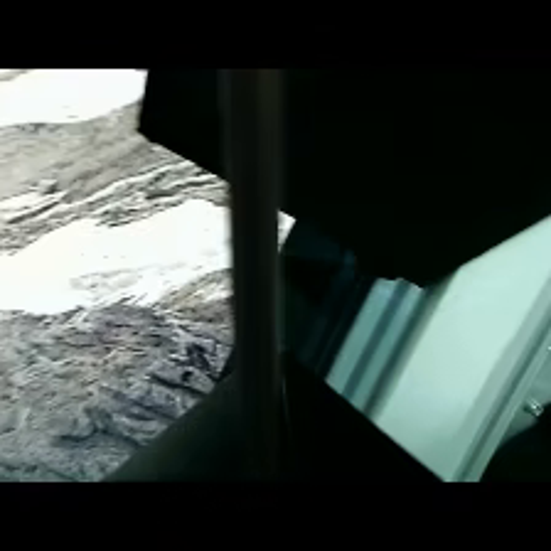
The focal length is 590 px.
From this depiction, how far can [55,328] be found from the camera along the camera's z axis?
0.345 metres

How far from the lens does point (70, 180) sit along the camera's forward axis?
32.4cm

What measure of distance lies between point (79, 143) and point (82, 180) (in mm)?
20

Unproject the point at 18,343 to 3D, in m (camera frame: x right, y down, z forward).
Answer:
(-0.139, 0.034, 0.344)

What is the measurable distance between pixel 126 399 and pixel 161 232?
106 mm

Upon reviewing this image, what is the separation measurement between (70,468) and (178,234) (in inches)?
6.35

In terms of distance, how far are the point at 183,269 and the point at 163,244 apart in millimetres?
18

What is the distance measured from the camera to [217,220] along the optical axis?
0.341 metres

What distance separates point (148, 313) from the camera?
0.350 m

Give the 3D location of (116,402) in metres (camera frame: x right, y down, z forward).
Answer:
(-0.085, 0.072, 0.361)

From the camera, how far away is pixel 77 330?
1.138 feet

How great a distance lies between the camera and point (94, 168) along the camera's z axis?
324mm

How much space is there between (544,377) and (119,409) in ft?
0.842

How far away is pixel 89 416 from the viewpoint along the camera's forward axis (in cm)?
36.1

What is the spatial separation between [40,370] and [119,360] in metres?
0.046

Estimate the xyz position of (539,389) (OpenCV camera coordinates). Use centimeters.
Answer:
(16.9, 6.3, 35.2)

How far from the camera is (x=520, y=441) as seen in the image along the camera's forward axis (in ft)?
1.184

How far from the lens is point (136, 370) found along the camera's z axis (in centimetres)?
35.7
